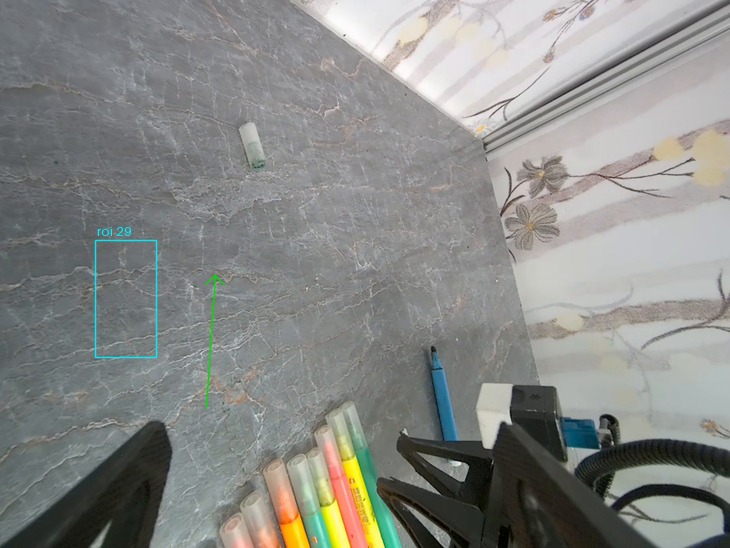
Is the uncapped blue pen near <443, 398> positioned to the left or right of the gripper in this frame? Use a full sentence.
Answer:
Aligning the TCP with the uncapped blue pen near <443, 398> requires a shift to the right.
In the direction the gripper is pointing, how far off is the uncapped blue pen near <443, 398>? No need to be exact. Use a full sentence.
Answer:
For the fingertips to be even with the uncapped blue pen near <443, 398>, the arm must advance 205 mm.
